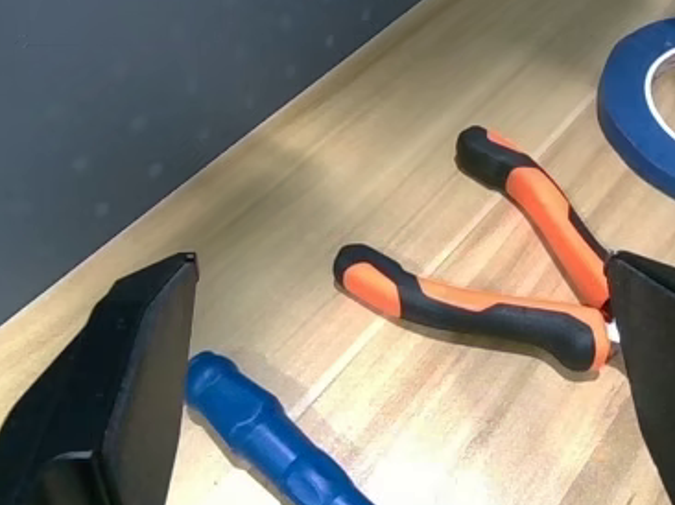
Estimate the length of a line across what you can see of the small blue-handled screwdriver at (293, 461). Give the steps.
Actual span ≈ 1.7 cm
Endpoints: (271, 483), (312, 443)
Span in pixels = √((312 - 271)² + (483 - 443)²) = 57 px
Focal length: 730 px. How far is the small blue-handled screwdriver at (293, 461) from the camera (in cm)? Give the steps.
Depth = focal length · actual span / span in pixels = 730 · 1.7 / 57 = 21.8 cm
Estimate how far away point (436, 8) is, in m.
0.374
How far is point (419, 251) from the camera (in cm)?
29.1
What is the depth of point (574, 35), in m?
0.373
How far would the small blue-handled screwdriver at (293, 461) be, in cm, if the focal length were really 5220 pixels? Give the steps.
Depth = focal length · actual span / span in pixels = 5220 · 1.7 / 57 = 155.7 cm
